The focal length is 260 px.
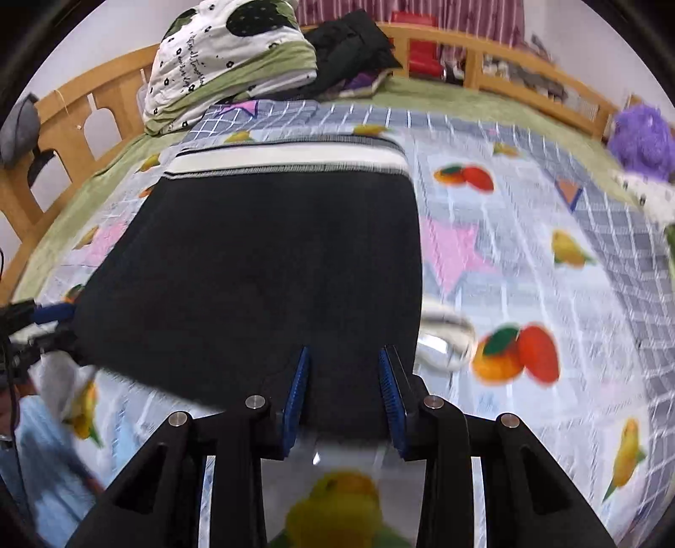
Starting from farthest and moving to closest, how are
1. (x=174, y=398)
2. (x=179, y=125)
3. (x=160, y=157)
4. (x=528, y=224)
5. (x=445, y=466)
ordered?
(x=179, y=125)
(x=160, y=157)
(x=528, y=224)
(x=174, y=398)
(x=445, y=466)

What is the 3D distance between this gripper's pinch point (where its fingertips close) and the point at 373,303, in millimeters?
34

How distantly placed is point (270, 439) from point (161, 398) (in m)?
0.151

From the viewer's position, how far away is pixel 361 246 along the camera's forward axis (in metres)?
0.160

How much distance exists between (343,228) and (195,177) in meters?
0.205

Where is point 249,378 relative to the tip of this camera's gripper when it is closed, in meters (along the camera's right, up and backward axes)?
(-0.051, -0.012, 0.004)

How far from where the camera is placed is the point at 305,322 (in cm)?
13.7

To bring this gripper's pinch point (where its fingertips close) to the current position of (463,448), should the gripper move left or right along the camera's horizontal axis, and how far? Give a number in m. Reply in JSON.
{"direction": "right", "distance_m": 0.031}

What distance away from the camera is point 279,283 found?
5.98 inches

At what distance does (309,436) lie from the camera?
5.47 inches

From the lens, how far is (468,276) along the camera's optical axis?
20.6cm

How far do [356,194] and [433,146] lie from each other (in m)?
0.258

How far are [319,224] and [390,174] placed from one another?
8.0 cm

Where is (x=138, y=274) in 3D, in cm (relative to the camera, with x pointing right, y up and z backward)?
(-17.6, 1.1, -17.2)

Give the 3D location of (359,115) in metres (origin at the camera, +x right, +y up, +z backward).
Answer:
(0.035, 0.354, -0.452)

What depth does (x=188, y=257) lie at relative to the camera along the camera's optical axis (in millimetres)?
175

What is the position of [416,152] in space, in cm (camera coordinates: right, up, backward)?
(10.7, 19.6, -33.2)

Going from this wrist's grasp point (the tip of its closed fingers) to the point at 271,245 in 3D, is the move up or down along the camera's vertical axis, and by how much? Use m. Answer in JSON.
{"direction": "up", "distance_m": 0.064}

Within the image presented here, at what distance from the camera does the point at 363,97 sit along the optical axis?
56.5 cm

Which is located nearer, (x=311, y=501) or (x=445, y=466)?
(x=445, y=466)

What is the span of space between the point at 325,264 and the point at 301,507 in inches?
5.88

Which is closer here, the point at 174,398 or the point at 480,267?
the point at 174,398

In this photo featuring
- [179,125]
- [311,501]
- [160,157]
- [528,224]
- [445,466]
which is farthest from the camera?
[179,125]

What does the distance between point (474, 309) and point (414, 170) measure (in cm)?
21.2

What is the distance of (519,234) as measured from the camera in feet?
0.775

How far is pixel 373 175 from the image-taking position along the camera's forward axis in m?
0.200
